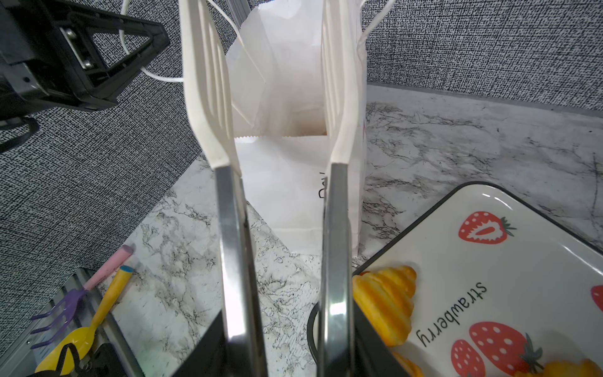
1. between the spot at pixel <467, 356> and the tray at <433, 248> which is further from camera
tray at <433, 248>
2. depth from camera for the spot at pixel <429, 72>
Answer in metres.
0.473
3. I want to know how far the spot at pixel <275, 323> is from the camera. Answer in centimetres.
32.5
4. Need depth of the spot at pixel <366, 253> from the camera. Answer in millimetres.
338
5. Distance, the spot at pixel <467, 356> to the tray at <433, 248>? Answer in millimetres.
118
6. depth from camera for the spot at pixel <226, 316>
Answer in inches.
2.4
